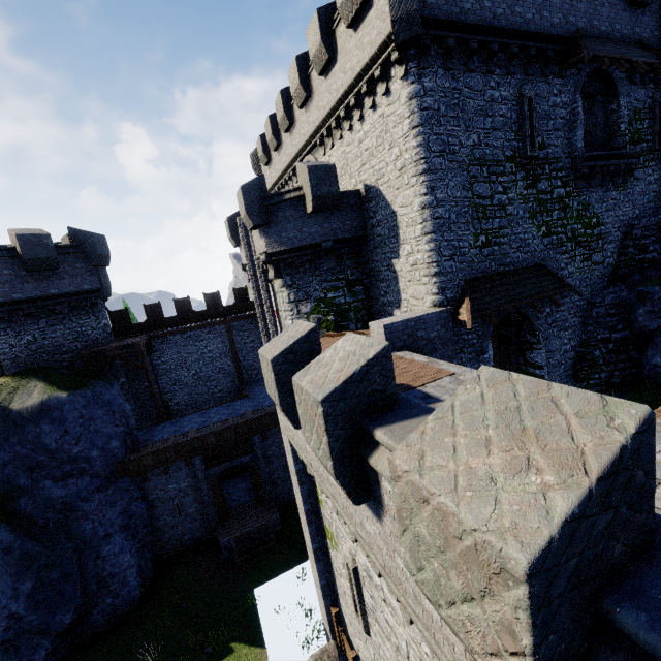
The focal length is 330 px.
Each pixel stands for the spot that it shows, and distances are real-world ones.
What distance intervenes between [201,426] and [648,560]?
18.8 meters

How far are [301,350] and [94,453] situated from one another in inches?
557

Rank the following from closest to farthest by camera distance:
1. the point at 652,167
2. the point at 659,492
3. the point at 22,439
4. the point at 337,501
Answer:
the point at 659,492 < the point at 337,501 < the point at 22,439 < the point at 652,167

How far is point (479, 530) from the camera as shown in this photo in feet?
6.65

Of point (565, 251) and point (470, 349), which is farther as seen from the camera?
point (565, 251)

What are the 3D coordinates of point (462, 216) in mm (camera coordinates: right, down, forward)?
(4918, -4262, 12344)

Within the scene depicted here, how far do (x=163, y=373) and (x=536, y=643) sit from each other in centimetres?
2417

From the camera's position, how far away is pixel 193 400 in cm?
2342

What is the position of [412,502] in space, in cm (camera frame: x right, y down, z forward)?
(67, 140, 270)

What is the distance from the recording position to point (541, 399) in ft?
8.41

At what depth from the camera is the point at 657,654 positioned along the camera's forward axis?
1.74m

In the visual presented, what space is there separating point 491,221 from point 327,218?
6.76 metres

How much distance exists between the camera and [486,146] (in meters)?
12.5

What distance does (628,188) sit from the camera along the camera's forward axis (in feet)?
53.1

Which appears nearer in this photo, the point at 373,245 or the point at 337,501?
the point at 337,501

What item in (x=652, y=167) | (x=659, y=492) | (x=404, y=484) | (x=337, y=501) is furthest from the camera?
(x=652, y=167)

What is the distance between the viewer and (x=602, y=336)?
1570cm

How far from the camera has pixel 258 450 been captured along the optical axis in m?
18.2

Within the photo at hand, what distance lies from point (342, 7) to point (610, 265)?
54.0 ft

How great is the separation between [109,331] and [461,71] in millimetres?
21723

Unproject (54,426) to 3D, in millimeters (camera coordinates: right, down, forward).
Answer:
(-12650, 4374, 15133)

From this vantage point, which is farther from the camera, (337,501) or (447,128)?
(447,128)

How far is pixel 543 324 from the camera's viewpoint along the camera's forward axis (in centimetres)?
1477
